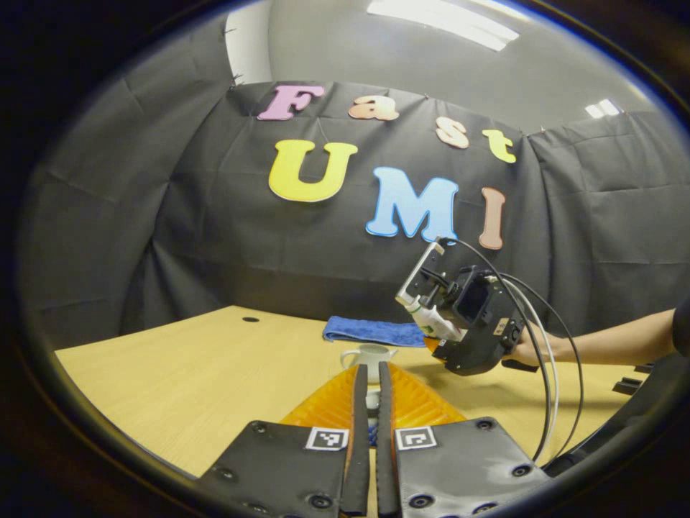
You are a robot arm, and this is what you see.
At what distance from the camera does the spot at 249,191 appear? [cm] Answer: 86.8
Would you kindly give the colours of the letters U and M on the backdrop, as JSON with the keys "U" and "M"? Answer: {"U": "yellow", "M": "blue"}
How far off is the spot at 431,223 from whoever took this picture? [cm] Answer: 90.4
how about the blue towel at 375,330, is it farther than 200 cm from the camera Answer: no
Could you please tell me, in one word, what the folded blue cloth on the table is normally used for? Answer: Drying
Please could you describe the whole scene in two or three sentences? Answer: A wide, round-edged view shows a light wooden table in front of a dark fabric backdrop decorated with large letters. A two-fingered gripper reaches in from the bottom of the view, with a pale cup and a folded cloth on the table beyond it. On the right, a person's arm holds a dark handheld device with cables attached.
